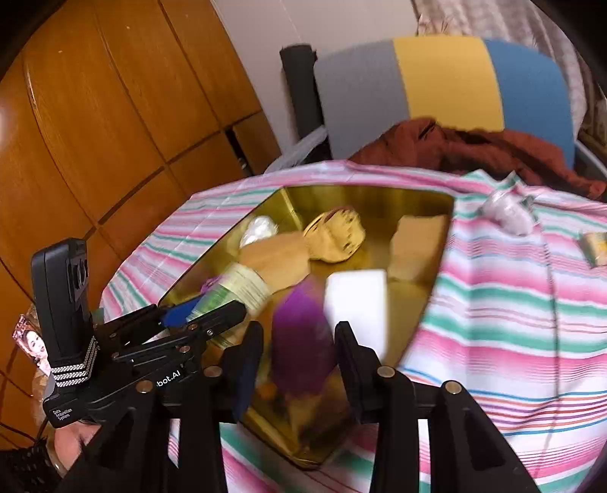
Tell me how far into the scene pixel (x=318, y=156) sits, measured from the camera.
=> 40.2 inches
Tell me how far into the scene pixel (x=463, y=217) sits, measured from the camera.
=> 9.9 inches
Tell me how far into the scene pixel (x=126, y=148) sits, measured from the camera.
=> 25.1 inches
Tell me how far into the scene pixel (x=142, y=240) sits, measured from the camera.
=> 30.2 inches
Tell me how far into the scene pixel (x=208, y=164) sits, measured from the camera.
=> 38.7 inches
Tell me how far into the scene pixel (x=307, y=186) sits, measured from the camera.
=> 13.6 inches
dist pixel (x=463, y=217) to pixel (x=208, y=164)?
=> 41.9 inches
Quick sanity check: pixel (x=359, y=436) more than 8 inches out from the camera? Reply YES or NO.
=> NO
